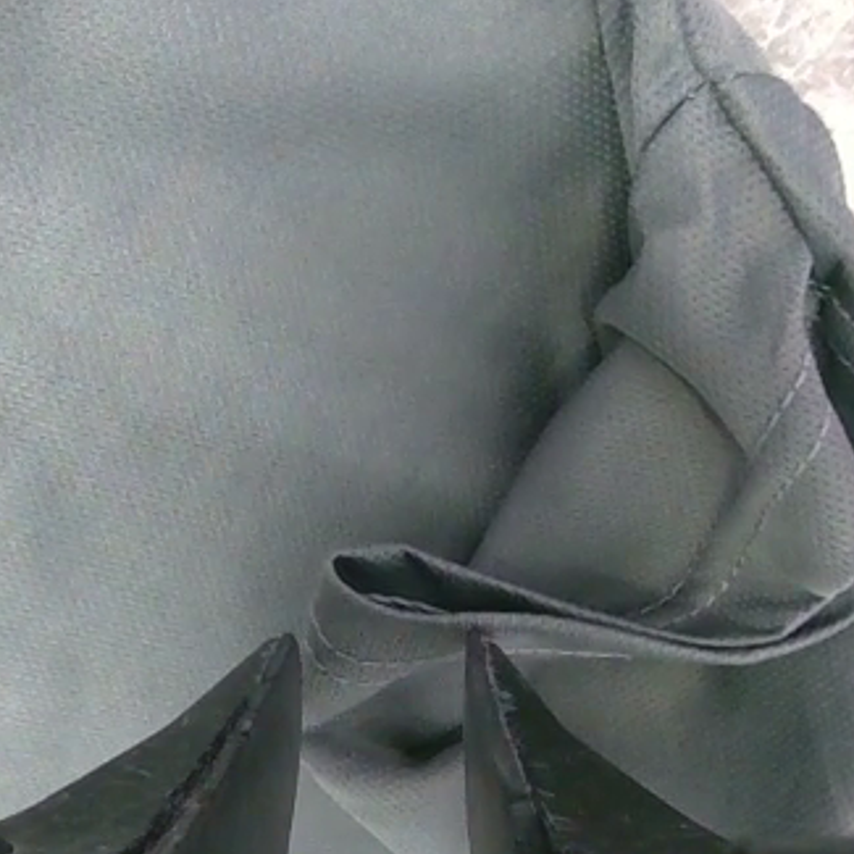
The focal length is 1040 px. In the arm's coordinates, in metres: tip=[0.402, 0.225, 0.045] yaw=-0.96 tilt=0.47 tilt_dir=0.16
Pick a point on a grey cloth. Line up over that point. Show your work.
Grey cloth: at (74, 306)
Spot straight below the gripper: (370, 643)
Gap right in the picture ≈ -0.038 m
Gap up in the picture ≈ 0.047 m
Picture right, in the arm's axes = (cos(yaw), sin(yaw)) = (cos(-0.96), sin(-0.96)) = (0.574, -0.819)
Picture up, in the arm's axes = (-sin(yaw), cos(yaw)) = (0.819, 0.574)
Move = gap right × picture right + gap up × picture up = -0.038 × (0.574, -0.819) + 0.047 × (0.819, 0.574) = (0.017, 0.058) m
Goal = tip + move = (0.402, 0.225) + (0.017, 0.058) = (0.419, 0.283) m
Distance to move = √(0.017² + 0.058²) = 0.060 m
Lined up before moving (within 0.02 m)? 0.060 ≥ 0.02, so no
